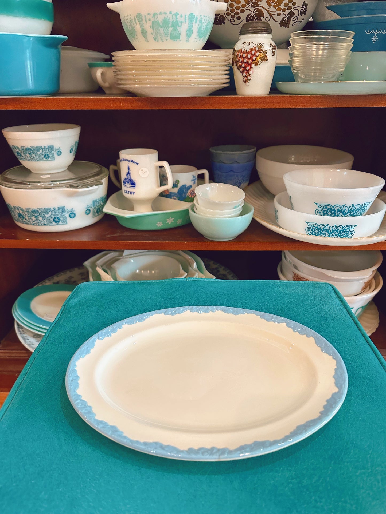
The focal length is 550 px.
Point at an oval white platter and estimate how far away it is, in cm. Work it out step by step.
Pixel: (206, 382)
Edges: (66, 382), (346, 382)
Apparent size = 346 - 66 = 280 px
Real size ≈ 35.7 cm
Distance = focal length · real size / apparent size = 550 · 35.7 / 280 = 70.1 cm
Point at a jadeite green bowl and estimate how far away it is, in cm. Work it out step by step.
Pixel: (222, 224)
Edges: (193, 226), (250, 222)
Apparent size = √((250 - 193)² + (226 - 222)²) = 57 px
Real size ≈ 11.3 cm
Distance = focal length · real size / apparent size = 550 · 11.3 / 57 = 109.0 cm
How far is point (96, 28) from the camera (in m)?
1.25
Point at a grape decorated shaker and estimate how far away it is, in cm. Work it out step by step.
Pixel: (254, 59)
Edges: (252, 94), (257, 21)
Apparent size = √((257 - 252)² + (94 - 21)²) = 73 px
Real size ≈ 13.5 cm
Distance = focal length · real size / apparent size = 550 · 13.5 / 73 = 101.7 cm
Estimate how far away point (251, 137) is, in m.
1.35
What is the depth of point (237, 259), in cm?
147.8
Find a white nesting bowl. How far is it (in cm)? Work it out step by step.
Pixel: (296, 161)
Edges: (257, 168), (350, 154)
Apparent size = √((350 - 257)² + (168 - 154)²) = 94 px
Real size ≈ 21.9 cm
Distance = focal length · real size / apparent size = 550 · 21.9 / 94 = 128.1 cm
